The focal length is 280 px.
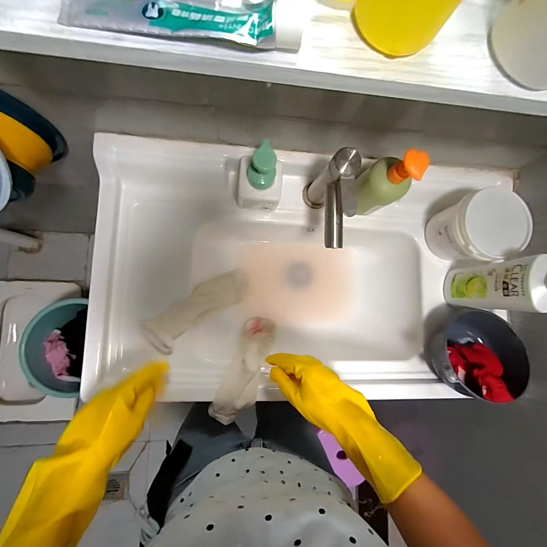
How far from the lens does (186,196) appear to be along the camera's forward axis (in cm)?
53.5

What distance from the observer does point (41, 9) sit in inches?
7.71

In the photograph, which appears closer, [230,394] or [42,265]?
[230,394]

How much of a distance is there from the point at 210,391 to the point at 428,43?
1.813ft

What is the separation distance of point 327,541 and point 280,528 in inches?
1.43

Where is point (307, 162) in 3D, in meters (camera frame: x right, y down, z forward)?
(0.064, -0.208, 0.532)

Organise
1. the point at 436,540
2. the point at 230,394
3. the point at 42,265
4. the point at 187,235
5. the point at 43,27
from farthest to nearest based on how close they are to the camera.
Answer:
the point at 42,265
the point at 187,235
the point at 230,394
the point at 436,540
the point at 43,27

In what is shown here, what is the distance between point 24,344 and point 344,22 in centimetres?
120.8

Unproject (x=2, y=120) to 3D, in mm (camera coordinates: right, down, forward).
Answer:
(-396, -224, 417)

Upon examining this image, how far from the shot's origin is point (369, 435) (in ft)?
1.164

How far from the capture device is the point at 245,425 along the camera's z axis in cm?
93.6

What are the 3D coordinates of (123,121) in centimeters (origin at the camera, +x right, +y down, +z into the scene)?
(-24.8, -25.1, 47.1)

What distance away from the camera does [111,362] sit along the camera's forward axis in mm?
495

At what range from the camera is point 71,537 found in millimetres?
301

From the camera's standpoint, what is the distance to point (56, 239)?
1.238 meters

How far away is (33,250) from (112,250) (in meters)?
1.005

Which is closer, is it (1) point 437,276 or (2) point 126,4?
(2) point 126,4

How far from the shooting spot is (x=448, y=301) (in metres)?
0.583

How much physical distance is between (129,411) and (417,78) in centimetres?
47.1

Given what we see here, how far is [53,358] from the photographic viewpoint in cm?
99.3

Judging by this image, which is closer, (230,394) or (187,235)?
(230,394)

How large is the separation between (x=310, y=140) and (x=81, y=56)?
39.8 cm

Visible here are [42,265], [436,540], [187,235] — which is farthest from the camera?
[42,265]
